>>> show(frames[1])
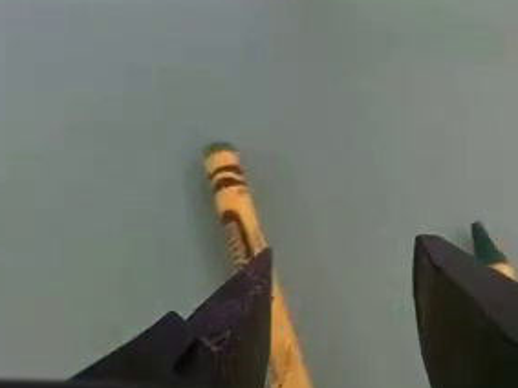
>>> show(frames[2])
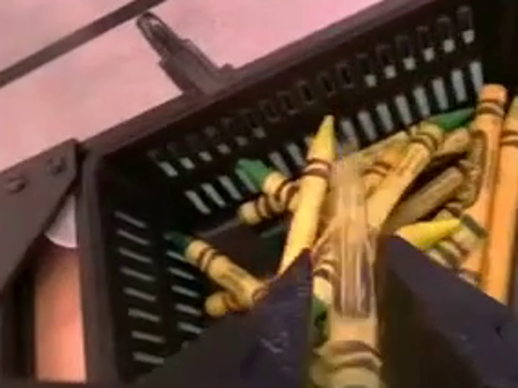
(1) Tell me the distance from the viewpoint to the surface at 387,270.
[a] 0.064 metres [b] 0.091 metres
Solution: b
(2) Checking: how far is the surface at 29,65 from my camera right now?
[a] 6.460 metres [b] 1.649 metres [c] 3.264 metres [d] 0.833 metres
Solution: b
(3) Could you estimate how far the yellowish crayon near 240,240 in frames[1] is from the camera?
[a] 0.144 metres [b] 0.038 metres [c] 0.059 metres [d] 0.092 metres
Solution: a
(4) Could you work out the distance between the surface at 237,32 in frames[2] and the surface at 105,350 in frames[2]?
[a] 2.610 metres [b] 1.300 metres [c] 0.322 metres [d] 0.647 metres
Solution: b
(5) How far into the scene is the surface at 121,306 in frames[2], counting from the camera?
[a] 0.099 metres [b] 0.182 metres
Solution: b
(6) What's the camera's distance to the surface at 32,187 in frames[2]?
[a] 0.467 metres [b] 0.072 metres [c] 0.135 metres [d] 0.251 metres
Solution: d
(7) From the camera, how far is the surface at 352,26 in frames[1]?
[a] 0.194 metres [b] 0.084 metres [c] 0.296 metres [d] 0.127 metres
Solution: a
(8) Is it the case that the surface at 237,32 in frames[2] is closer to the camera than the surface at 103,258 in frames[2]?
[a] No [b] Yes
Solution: a
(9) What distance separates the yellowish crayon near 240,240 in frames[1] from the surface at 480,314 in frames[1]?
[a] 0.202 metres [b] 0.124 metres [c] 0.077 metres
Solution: c
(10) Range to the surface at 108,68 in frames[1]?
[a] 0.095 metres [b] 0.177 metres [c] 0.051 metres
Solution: b
